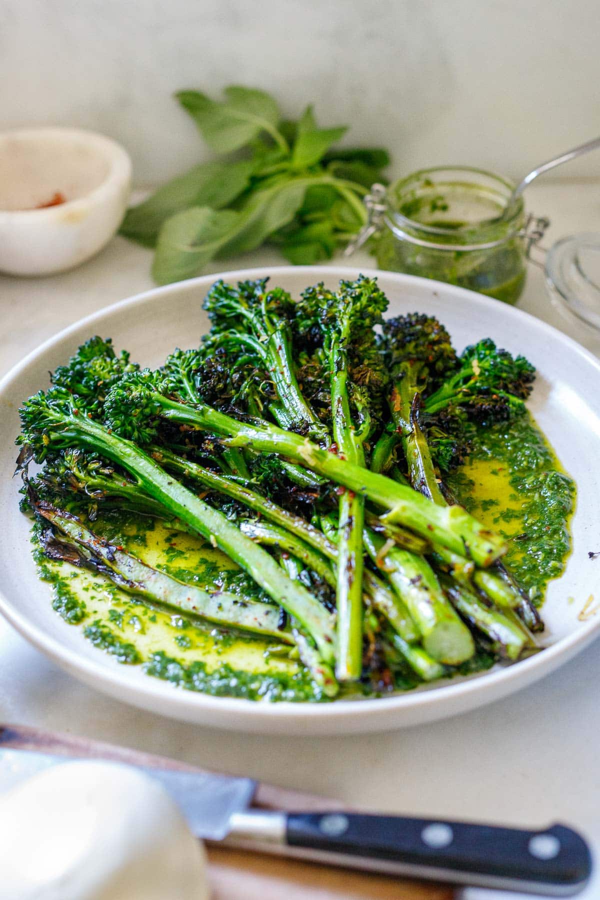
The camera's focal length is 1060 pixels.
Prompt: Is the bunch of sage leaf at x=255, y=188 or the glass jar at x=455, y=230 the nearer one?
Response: the glass jar

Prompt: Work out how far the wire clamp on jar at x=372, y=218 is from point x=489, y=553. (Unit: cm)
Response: 23.7 centimeters

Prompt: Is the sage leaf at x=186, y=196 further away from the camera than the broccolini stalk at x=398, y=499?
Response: yes

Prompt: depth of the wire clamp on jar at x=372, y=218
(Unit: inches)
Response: 21.4 inches

